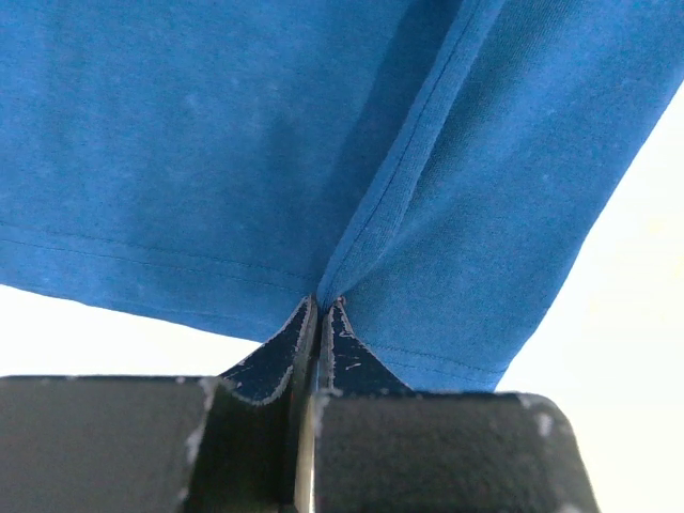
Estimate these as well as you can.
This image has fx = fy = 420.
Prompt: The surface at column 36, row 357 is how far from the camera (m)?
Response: Depth: 0.182 m.

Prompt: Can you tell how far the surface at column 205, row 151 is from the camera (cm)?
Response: The surface at column 205, row 151 sits about 14.5 cm away.

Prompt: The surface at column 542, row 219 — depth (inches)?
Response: I'd say 6.1 in.

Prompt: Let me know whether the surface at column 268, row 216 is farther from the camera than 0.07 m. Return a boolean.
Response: True

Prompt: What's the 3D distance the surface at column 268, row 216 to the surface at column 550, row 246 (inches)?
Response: Around 4.2 in, point to point.

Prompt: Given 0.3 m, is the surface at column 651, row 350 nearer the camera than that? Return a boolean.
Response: True

